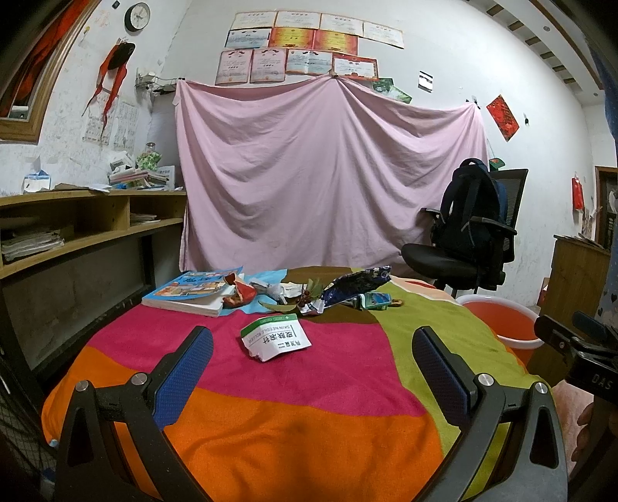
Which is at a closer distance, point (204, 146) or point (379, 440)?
point (379, 440)

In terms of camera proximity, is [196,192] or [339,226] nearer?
[196,192]

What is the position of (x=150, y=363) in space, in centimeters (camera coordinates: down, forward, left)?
(10.6, 18.7, 16.5)

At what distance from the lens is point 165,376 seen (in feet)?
0.214

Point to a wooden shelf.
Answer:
[77, 232]

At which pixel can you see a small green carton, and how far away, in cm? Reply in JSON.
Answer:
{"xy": [375, 301], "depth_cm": 36.8}

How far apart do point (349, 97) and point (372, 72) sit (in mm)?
264

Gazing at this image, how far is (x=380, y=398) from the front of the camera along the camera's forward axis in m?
0.171

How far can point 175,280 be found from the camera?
428 millimetres

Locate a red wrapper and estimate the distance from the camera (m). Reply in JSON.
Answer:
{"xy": [240, 295], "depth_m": 0.334}

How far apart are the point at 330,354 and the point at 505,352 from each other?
25.7 cm

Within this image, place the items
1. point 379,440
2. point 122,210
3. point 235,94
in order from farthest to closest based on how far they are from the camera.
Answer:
point 235,94 > point 122,210 > point 379,440

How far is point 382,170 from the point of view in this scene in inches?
46.22

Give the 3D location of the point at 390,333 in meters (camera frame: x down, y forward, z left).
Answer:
(0.092, 0.278, -0.101)

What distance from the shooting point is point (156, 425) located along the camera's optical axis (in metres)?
0.043

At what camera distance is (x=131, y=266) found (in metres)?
1.054

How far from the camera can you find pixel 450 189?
90.1 centimetres

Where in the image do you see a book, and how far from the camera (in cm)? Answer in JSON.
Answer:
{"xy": [189, 294], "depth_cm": 34.3}

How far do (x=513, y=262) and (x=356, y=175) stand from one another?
1.522m

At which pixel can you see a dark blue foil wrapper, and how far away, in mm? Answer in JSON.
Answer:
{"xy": [355, 284], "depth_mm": 355}

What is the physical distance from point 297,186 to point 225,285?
2.877 ft

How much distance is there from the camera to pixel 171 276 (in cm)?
124.1
